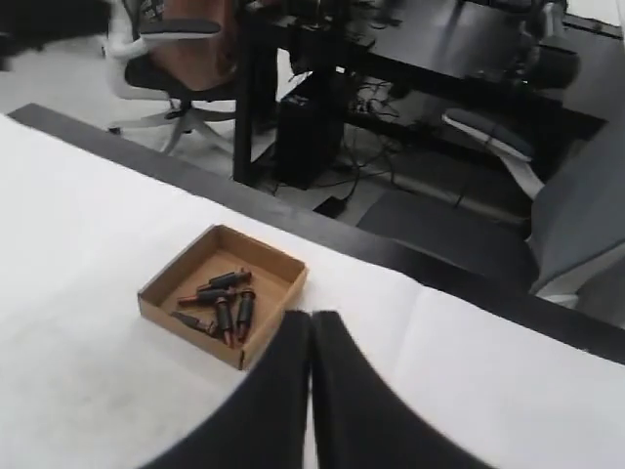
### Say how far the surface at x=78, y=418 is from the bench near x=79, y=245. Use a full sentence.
In the real scene, the surface at x=78, y=418 and the bench near x=79, y=245 are separated by 25.8 cm, point to point.

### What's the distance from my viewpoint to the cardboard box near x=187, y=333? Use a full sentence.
The cardboard box near x=187, y=333 is at a depth of 57.1 cm.

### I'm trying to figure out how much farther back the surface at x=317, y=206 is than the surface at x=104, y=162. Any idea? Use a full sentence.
The additional distance from the camera to the surface at x=317, y=206, beyond the surface at x=104, y=162, is 114.2 cm.

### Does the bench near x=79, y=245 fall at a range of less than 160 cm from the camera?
Yes.

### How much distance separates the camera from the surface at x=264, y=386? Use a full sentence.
The surface at x=264, y=386 is at a depth of 8.2 cm.

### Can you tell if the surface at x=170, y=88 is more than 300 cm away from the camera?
No.

